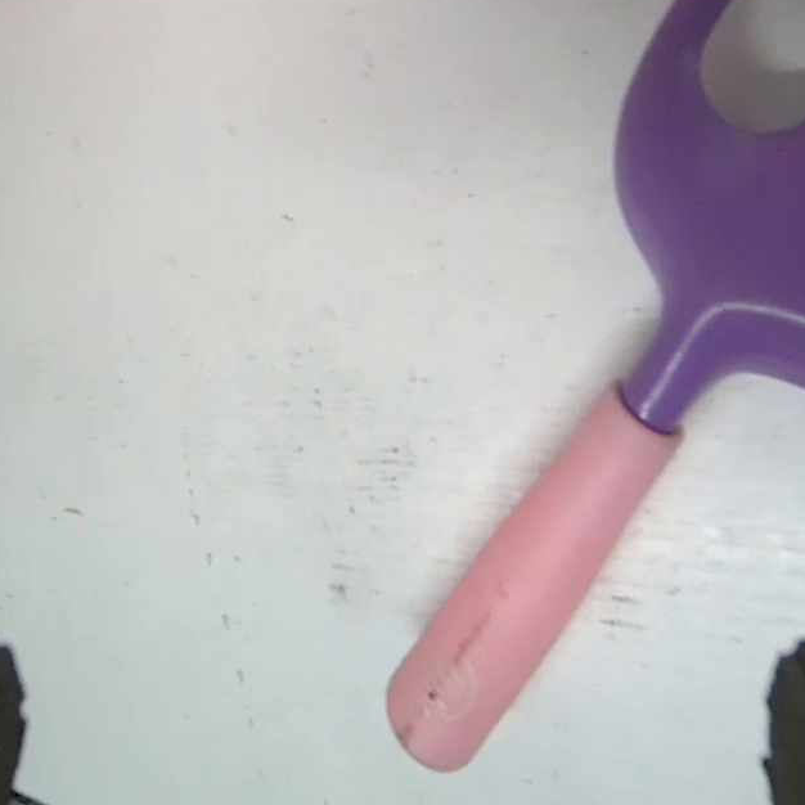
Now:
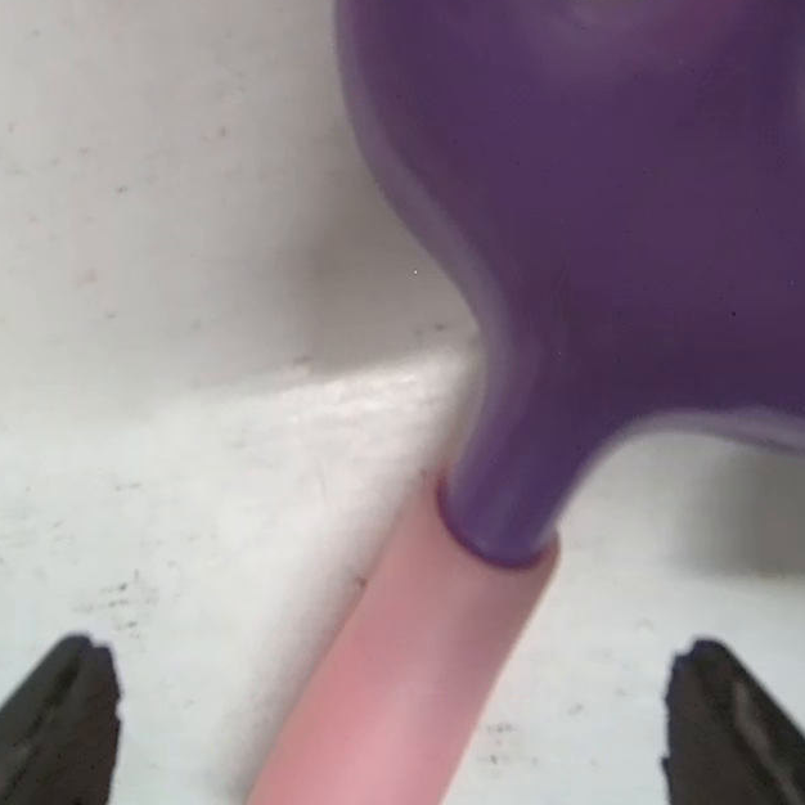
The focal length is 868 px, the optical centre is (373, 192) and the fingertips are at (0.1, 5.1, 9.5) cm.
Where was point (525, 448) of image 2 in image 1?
[677, 364]
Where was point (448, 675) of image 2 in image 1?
[607, 496]
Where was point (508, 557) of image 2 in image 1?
[659, 427]
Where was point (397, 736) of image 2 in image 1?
[571, 532]
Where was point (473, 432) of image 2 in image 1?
[646, 353]
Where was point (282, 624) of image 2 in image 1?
[490, 493]
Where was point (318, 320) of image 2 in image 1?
[564, 293]
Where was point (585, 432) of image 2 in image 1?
[711, 361]
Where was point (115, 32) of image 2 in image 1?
[492, 110]
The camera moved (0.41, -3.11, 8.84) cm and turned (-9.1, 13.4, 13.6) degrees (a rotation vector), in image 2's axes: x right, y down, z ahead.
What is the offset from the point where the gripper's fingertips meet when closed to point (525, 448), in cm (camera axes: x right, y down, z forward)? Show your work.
In image 1: (677, 364)
Lens distortion: small
With the camera's turn undone = (677, 364) rotated by (9.1, -13.4, -13.6) degrees = (475, 171)
Parallax in y = 171 - 448 = -277 px
Pixels from centre = 171 - 192 = -21 px
Depth = (focal length · move down - pixels from centre · move ahead) / parallax = (868 · (-3.11) - (-21) · 8.84) / (-277) = (-2699.48 - (-185.64)) / (-277) = -2513.84 / (-277) = 9.1 cm
Right of the camera ≈ 1.6 cm
Down from the camera ≈ 2.5 cm
Offset = (right, down, depth) - fingertips = (1.6, 2.5, 9.1) - (0.1, 5.1, 9.5) = (1.5, -2.6, -0.4) cm
Would the fingertips close on that exact spot? no
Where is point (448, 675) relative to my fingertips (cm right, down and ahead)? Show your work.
In image 1: (607, 496)
Lens distortion: small
With the camera's turn undone = (607, 496) rotated by (9.1, -13.4, -13.6) degrees = (439, 305)
Parallax in y = 305 - 675 = -370 px
Pixels from centre = 305 - 192 = 113 px
Depth = (focal length · move down - pixels from centre · move ahead) / parallax = (868 · (-3.11) - 113 · 8.84) / (-370) = (-2699.48 - 998.92) / (-370) = -3698.4 / (-370) = 10.0 cm
Right of the camera ≈ 0.9 cm
Down from the camera ≈ 5.2 cm
Offset = (right, down, depth) - fingertips = (0.9, 5.2, 10.0) - (0.1, 5.1, 9.5) = (0.8, 0.1, 0.5) cm
Would the fingertips close on that exact spot? yes
